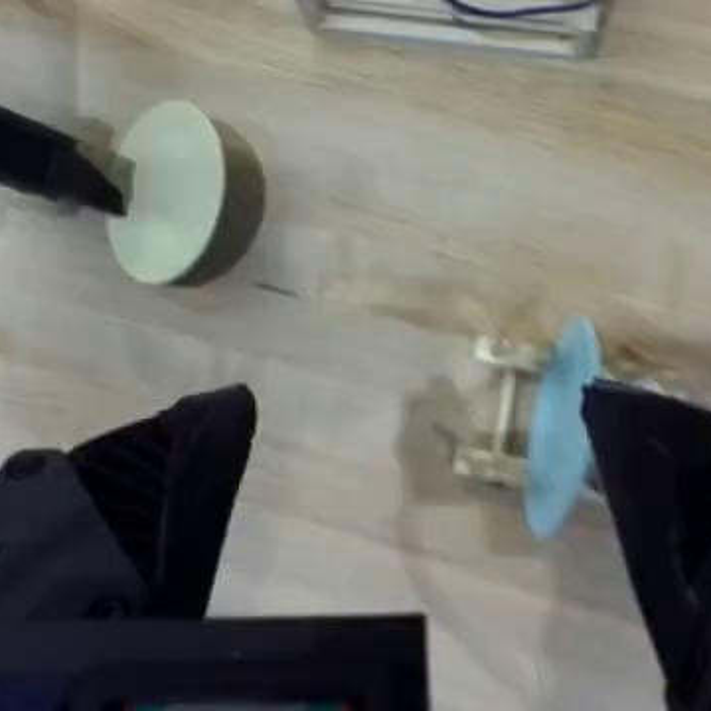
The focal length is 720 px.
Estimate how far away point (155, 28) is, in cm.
49.5
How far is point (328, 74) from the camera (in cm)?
47.9
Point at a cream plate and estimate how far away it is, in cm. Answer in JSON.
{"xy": [168, 192], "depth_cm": 45.3}
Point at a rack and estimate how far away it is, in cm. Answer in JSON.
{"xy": [508, 425], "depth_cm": 43.9}
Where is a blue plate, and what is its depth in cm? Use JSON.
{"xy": [563, 425], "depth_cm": 37.2}
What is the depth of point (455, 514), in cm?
44.6
